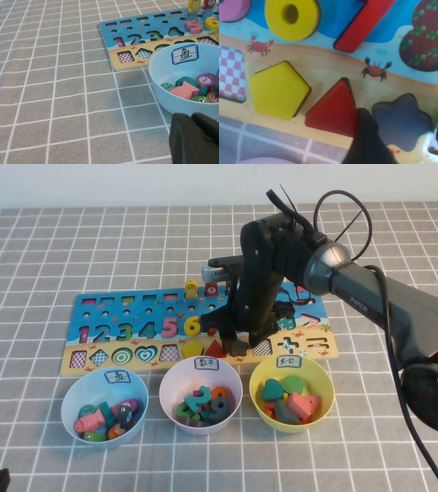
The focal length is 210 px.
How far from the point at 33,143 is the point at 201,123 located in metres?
0.241

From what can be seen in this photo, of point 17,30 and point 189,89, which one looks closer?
point 189,89

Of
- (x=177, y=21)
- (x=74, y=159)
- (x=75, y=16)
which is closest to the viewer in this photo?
(x=74, y=159)

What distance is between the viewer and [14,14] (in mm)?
643

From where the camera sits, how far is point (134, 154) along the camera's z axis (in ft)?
0.825

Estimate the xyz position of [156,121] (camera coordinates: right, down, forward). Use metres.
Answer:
(0.063, 0.052, 0.284)

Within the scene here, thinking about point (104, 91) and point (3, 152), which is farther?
point (104, 91)

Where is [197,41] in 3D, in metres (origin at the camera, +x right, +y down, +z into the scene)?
(0.173, -0.085, 0.419)

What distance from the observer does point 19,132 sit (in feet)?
0.975

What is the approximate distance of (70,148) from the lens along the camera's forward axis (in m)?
0.269

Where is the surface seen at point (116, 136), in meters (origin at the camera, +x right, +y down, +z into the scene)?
(0.008, 0.070, 0.274)

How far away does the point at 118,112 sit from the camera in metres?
0.306

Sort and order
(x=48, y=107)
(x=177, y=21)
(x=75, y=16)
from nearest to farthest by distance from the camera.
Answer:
1. (x=48, y=107)
2. (x=177, y=21)
3. (x=75, y=16)

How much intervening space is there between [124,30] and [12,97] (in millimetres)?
281

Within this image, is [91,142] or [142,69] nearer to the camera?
[91,142]

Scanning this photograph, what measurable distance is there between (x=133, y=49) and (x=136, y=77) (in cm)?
8.6

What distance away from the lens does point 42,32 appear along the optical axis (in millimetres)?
530

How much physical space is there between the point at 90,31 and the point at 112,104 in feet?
0.858

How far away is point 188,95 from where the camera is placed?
0.928 ft

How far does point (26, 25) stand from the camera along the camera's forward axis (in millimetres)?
577

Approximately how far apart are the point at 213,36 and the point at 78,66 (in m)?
0.282

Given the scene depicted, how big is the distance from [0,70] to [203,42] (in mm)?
411

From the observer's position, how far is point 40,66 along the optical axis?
41.8 centimetres
